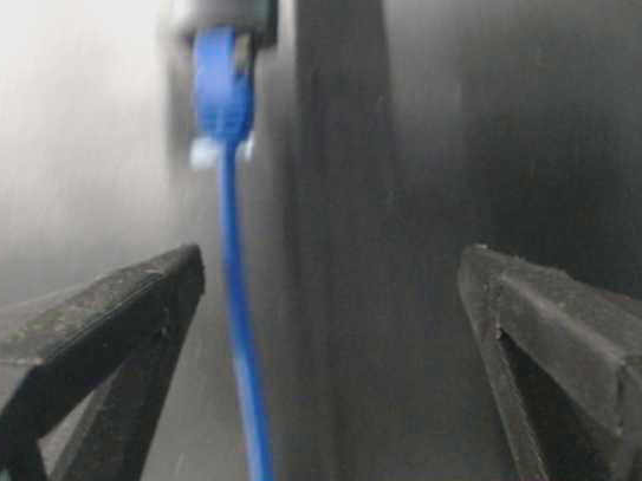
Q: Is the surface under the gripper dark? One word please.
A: Yes
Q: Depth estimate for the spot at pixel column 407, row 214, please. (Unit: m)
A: 0.231 metres
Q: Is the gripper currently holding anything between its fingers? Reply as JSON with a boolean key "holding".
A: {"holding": false}
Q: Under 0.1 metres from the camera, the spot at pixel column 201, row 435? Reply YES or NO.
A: NO
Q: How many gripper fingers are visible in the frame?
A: Two fingers
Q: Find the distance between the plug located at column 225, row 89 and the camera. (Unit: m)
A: 0.201 metres
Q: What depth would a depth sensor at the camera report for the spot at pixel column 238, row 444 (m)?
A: 0.226 metres
